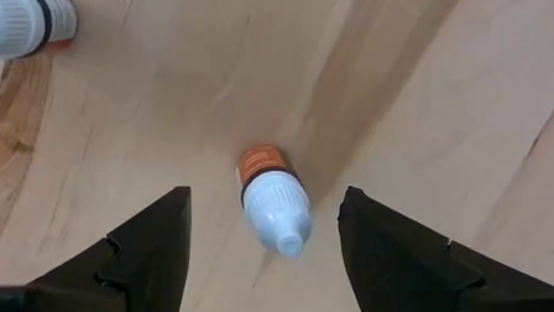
Find the gripper displacement, left-right and up-down in the camera view, that aligns it with the white cone cap at (272, 198).
0.0 cm left; 0.4 cm up
